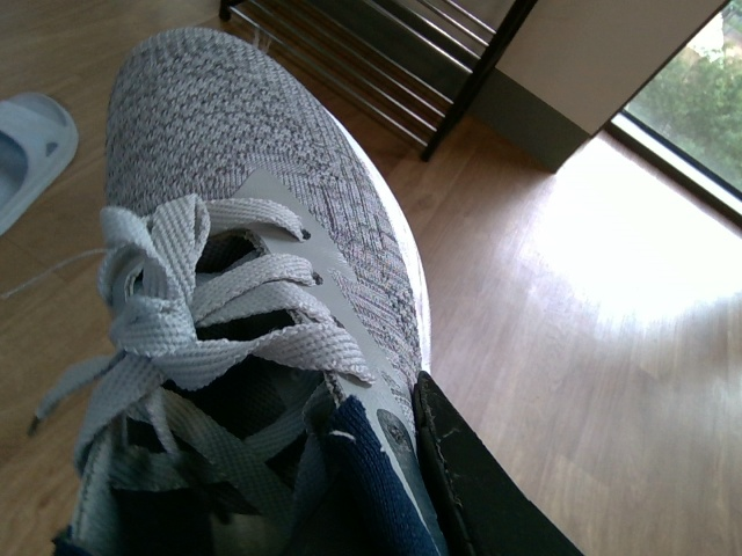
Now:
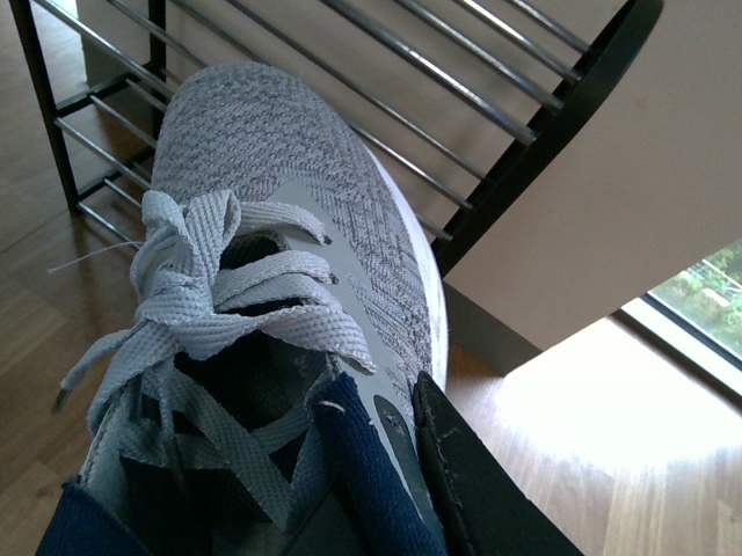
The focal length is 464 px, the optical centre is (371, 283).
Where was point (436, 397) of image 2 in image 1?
on the gripper
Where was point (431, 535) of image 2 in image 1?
on the gripper
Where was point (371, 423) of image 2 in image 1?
on the gripper
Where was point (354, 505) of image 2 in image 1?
on the gripper
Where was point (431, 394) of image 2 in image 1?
on the gripper
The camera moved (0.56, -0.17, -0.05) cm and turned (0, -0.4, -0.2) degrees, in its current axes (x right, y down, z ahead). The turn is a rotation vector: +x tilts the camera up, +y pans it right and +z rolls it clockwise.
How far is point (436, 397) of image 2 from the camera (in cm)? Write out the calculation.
Same point in image 1: it moves with the camera, so can't triangulate
Depth ≈ 8.4 cm
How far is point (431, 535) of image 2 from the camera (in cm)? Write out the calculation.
Same point in image 1: it moves with the camera, so can't triangulate
Depth ≈ 6.1 cm
